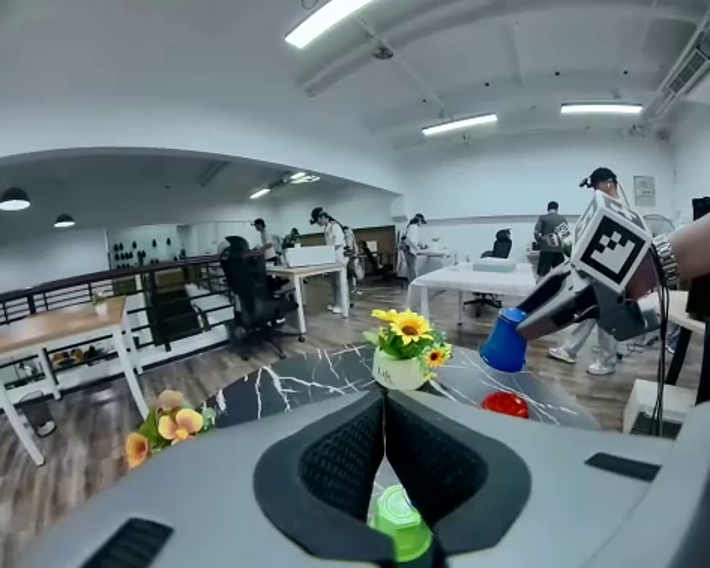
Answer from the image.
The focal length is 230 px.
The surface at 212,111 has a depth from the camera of 211 cm.
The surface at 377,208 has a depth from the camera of 555 cm.
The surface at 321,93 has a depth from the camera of 310 cm.
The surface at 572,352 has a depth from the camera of 148 cm.
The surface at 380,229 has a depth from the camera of 569 cm.
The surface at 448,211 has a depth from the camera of 469 cm.
